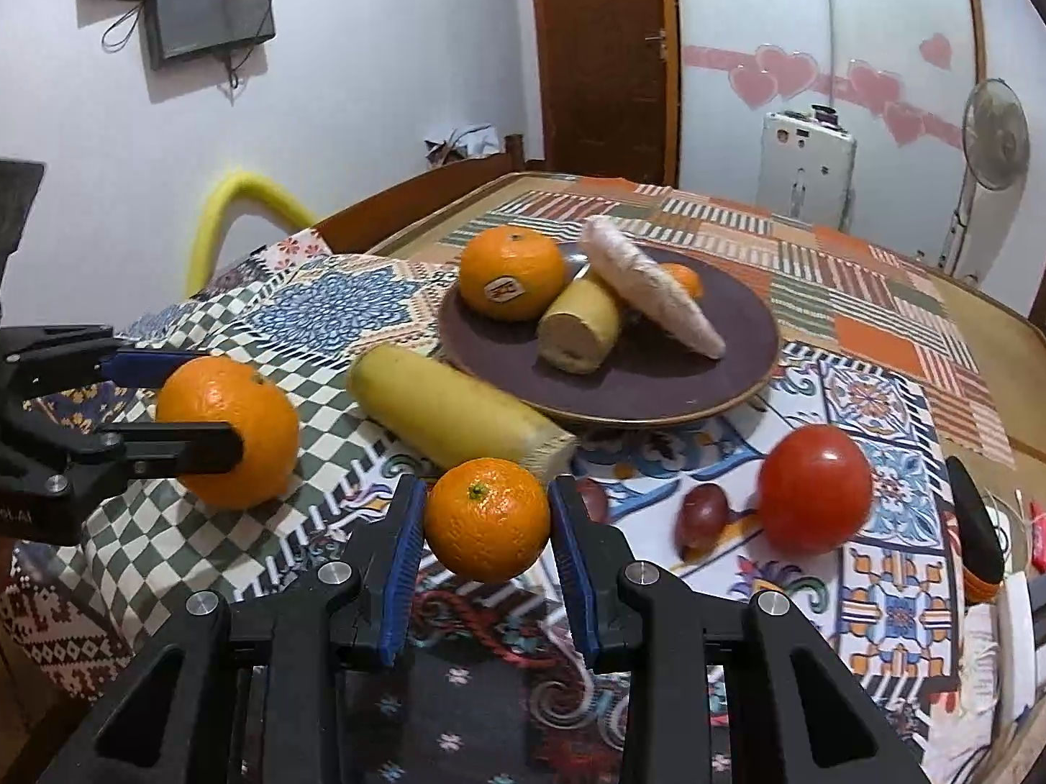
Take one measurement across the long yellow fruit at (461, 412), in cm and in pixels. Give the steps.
Actual span ~ 3.7 cm
Opposite edges: (436, 463), (478, 379)
Apparent span = sqrt((478 - 436)**2 + (463 - 379)**2) = 94 px
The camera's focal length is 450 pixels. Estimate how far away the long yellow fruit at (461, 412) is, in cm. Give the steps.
Distance = focal length * actual span / apparent span = 450 * 3.7 / 94 = 17.7 cm
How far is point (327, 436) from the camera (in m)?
0.21
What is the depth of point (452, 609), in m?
0.14
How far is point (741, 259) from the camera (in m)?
0.75
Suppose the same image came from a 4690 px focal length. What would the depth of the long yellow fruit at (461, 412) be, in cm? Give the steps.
Distance = focal length * actual span / apparent span = 4690 * 3.7 / 94 = 184.6 cm
